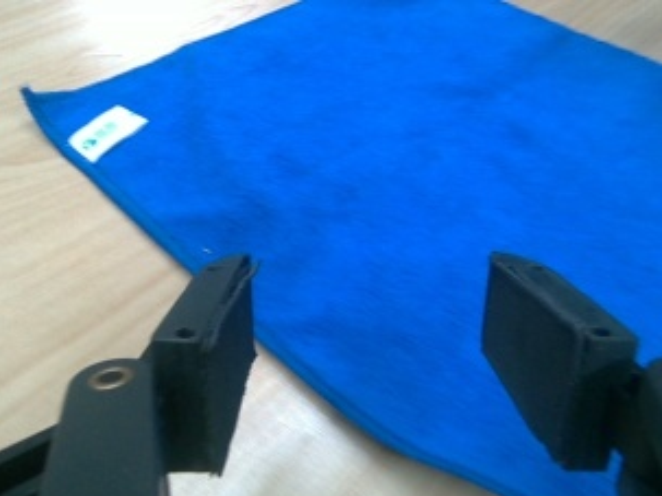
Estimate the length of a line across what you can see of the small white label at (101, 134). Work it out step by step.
Actual span ≈ 3.4 cm
Endpoints: (78, 152), (133, 112)
Span in the image = √((133 - 78)² + (152 - 112)²) = 68 px
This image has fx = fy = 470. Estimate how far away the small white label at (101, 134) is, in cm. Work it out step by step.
Depth = focal length × actual span / span in the image = 470 × 3.4 / 68 = 23.5 cm
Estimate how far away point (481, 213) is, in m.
0.21
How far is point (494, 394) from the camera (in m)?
0.16
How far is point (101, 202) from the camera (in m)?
0.21
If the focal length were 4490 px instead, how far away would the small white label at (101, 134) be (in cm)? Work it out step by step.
Depth = focal length × actual span / span in the image = 4490 × 3.4 / 68 = 224.5 cm
